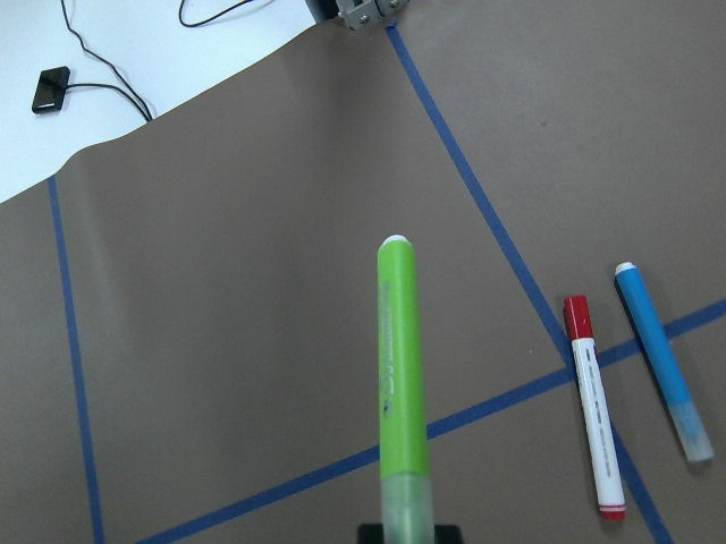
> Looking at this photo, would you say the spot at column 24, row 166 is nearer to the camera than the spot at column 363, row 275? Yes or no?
No.
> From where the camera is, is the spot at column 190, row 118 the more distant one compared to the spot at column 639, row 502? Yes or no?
Yes.
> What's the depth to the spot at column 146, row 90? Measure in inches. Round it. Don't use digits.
Twenty-seven inches.
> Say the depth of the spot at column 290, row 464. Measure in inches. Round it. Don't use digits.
Sixteen inches.
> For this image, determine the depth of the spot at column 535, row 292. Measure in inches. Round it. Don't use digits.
Sixteen inches.
